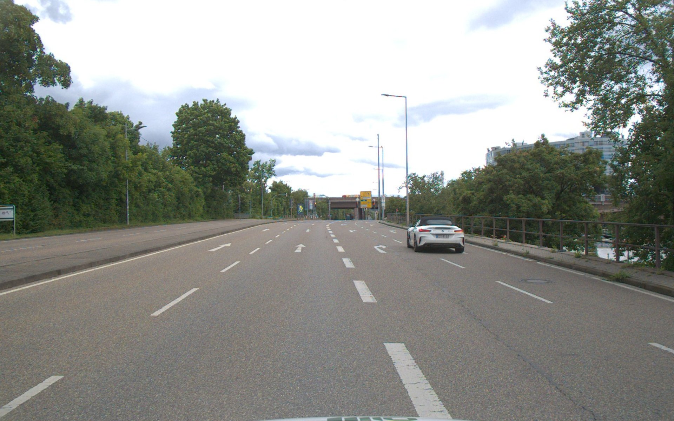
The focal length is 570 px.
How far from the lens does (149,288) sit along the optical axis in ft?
37.1

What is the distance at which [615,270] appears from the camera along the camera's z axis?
1374cm

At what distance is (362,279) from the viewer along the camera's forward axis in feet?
42.4

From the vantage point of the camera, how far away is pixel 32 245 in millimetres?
24325

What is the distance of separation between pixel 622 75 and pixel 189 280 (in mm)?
12805

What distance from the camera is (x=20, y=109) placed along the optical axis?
31.5m

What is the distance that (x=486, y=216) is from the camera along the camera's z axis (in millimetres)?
32314

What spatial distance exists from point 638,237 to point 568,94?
4.50m

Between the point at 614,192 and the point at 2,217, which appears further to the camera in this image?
the point at 2,217

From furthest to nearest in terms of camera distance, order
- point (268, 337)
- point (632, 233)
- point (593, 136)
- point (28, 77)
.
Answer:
point (28, 77) > point (593, 136) > point (632, 233) > point (268, 337)

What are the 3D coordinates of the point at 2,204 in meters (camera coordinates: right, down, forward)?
(-17.03, -0.13, 28.42)

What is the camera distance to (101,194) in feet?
137

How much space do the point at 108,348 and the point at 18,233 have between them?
92.6 feet

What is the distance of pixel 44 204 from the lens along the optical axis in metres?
31.9

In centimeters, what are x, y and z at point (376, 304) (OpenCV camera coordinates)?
(57, 155, 947)

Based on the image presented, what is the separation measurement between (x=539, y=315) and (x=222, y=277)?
24.1 feet

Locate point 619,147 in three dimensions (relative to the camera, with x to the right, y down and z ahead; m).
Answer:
(8.34, -1.71, 17.08)

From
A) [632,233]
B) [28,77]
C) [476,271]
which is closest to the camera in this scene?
[476,271]

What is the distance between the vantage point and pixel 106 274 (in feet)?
44.6

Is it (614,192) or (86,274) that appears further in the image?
(614,192)

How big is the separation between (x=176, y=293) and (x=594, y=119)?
46.2 feet

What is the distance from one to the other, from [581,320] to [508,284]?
397cm

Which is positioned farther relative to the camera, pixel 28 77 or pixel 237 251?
pixel 28 77
